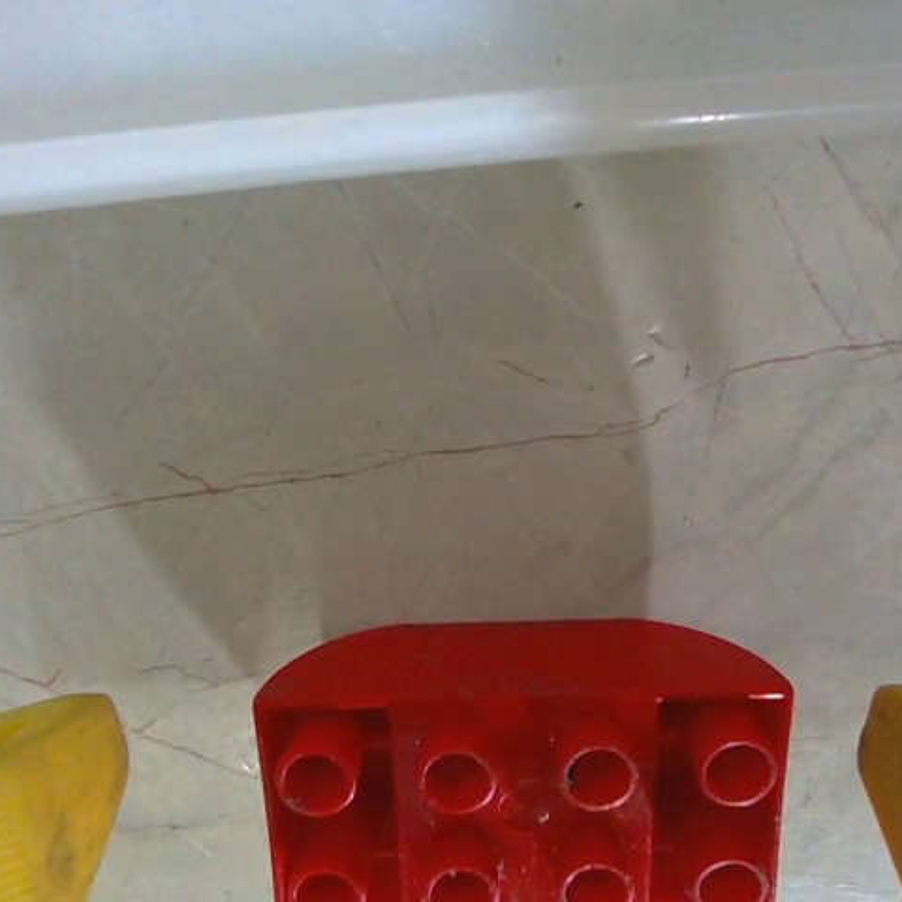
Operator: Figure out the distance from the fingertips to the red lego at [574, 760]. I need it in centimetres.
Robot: 1.2 centimetres
